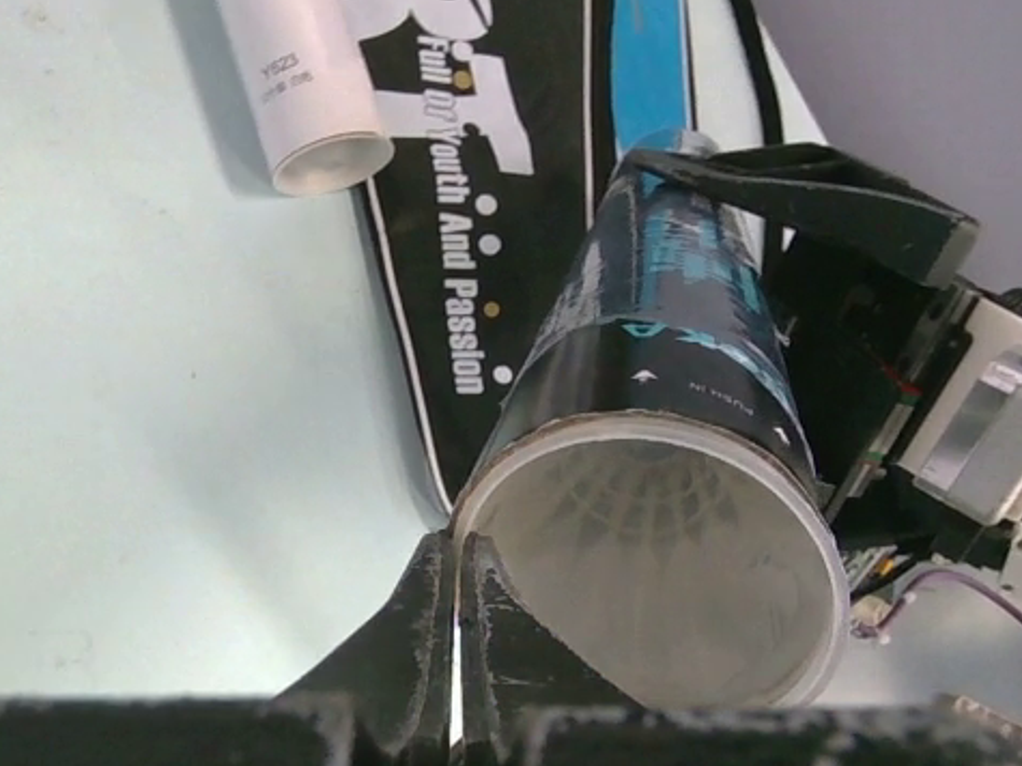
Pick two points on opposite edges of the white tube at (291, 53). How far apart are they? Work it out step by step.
Physical size ≈ 6.0 cm
Edge pixels: (240, 69), (350, 35)
Size in pixels = √((350 - 240)² + (69 - 35)²) = 115 px
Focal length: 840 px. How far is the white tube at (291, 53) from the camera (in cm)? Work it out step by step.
Depth = focal length · physical size / size in pixels = 840 · 6.0 / 115 = 43.8 cm
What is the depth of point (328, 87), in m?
0.42
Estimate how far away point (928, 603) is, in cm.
66.8
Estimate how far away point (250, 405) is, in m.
0.43
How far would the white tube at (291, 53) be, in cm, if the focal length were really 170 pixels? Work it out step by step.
Depth = focal length · physical size / size in pixels = 170 · 6.0 / 115 = 8.9 cm
